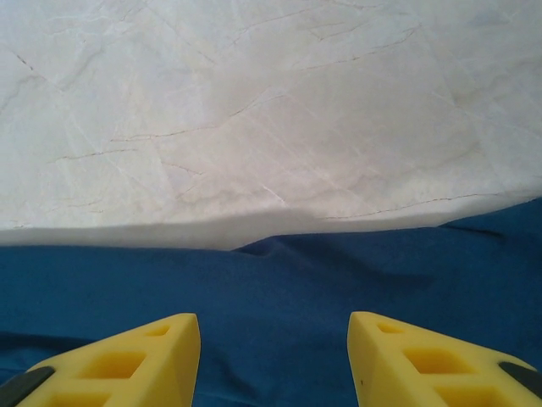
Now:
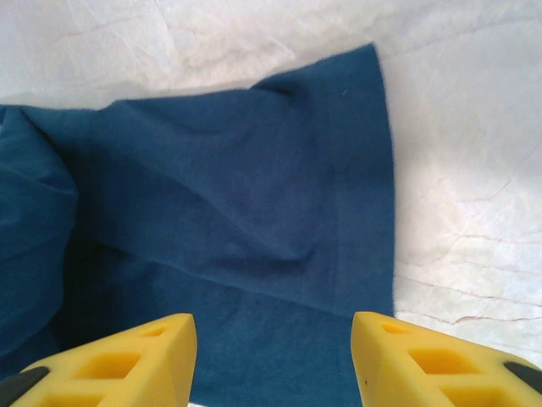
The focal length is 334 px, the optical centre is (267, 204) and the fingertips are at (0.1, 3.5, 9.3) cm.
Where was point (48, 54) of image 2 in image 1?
[44, 173]
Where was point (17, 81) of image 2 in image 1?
[11, 195]
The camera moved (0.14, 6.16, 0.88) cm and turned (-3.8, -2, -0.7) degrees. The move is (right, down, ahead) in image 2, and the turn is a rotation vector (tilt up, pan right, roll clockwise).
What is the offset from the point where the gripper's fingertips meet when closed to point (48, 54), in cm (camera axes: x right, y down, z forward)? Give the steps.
Match in image 1: (44, 173)
Lens distortion: small
Corrected for the turn = (44, 173) rotated by (3.8, 2, 0.7) degrees = (59, 149)
Shift in y = 149 − 54 = 95 px
Pixels from centre = 149 − 204 = -55 px
Depth = (focal length × move down − pixels from centre × move ahead) / shift = (334 × 6.16 − (-55) × 0.88) / 95 = (2057.44 − (-48.4)) / 95 = 2105.84 / 95 = 22.2 cm
Right of the camera ≈ -14.7 cm
Down from the camera ≈ -10.1 cm
Offset = (right, down, depth) − fingertips = (-14.7, -10.1, 22.2) − (0.1, 3.5, 9.3) = (-14.8, -13.6, 12.9) cm
Between the fingers? no
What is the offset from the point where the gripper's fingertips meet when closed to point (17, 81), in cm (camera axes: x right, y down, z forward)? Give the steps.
Match in image 1: (11, 195)
Lens distortion: small
Corrected for the turn = (11, 195) rotated by (3.8, 2, 0.7) degrees = (28, 170)
Shift in y = 170 − 81 = 89 px
Pixels from centre = 170 − 204 = -34 px
Depth = (focal length × move down − pixels from centre × move ahead) / shift = (334 × 6.16 − (-34) × 0.88) / 89 = (2057.44 − (-29.92)) / 89 = 2087.36 / 89 = 23.5 cm
Right of the camera ≈ -17.8 cm
Down from the camera ≈ -8.7 cm
Offset = (right, down, depth) − fingertips = (-17.8, -8.7, 23.5) − (0.1, 3.5, 9.3) = (-17.9, -12.2, 14.2) cm
Between the fingers? no
